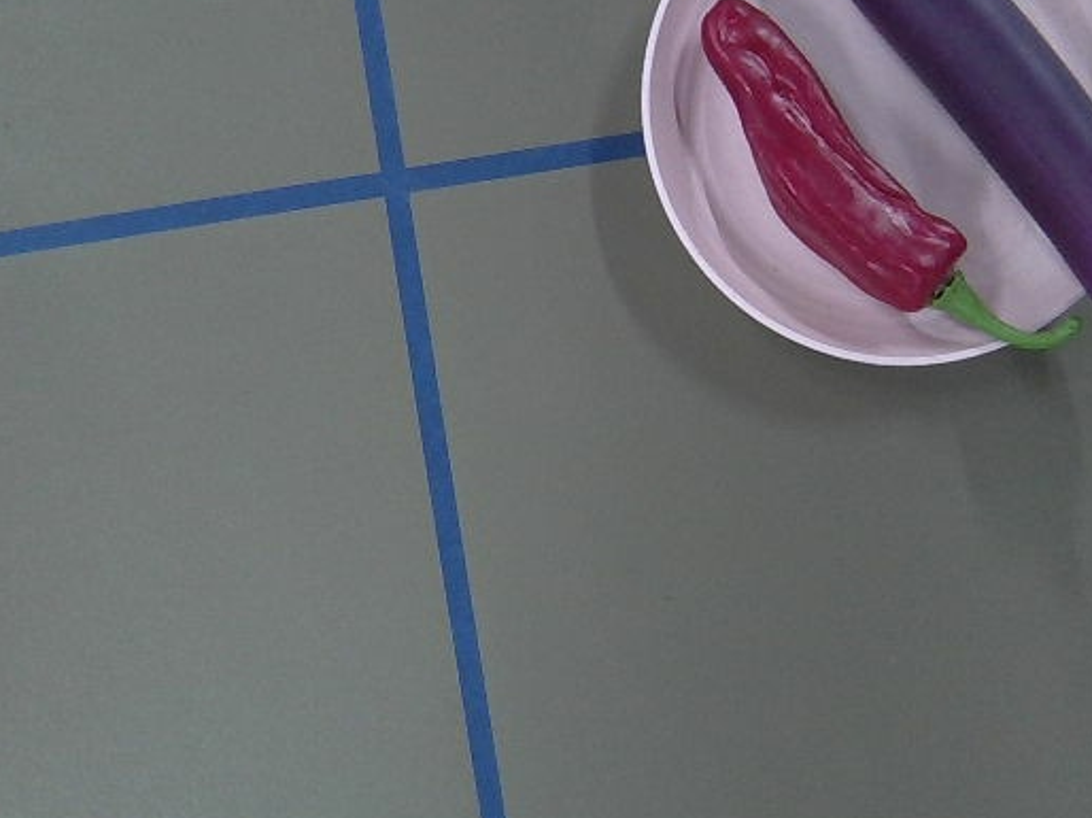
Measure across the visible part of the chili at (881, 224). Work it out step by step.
Real span ~ 15.5 cm
Endpoints: (703, 46), (996, 339)
Span in pixels = sqrt((996 - 703)**2 + (339 - 46)**2) = 414 px
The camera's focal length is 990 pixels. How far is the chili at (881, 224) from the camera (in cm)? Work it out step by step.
Depth = focal length * real span / span in pixels = 990 * 15.5 / 414 = 37.1 cm
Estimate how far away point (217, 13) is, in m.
0.401
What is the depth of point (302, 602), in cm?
40.5
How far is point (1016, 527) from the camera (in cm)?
40.2
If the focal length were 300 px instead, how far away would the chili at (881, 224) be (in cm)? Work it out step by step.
Depth = focal length * real span / span in pixels = 300 * 15.5 / 414 = 11.2 cm
